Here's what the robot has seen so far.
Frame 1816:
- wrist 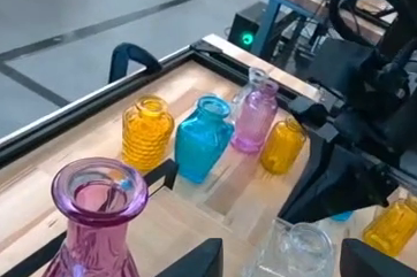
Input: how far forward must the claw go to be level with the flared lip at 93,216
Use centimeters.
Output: 2.2 cm
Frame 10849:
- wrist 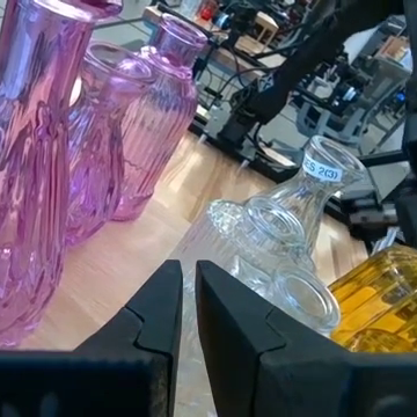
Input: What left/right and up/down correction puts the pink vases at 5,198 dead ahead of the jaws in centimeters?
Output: 6.2 cm left, 1.6 cm up
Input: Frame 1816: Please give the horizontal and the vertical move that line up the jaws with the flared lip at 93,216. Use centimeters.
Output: 6.6 cm left, 0.2 cm up
